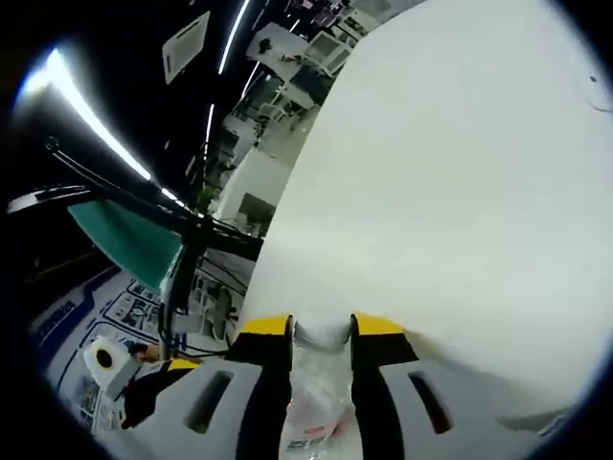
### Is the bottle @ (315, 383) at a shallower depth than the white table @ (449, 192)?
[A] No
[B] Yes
A

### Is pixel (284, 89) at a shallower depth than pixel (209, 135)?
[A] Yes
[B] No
A

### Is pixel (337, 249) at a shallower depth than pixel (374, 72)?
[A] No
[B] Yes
B

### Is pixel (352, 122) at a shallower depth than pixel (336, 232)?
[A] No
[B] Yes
A

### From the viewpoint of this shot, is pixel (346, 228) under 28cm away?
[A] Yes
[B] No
A

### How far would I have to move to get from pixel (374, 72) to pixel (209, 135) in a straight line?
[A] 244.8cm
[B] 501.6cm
B

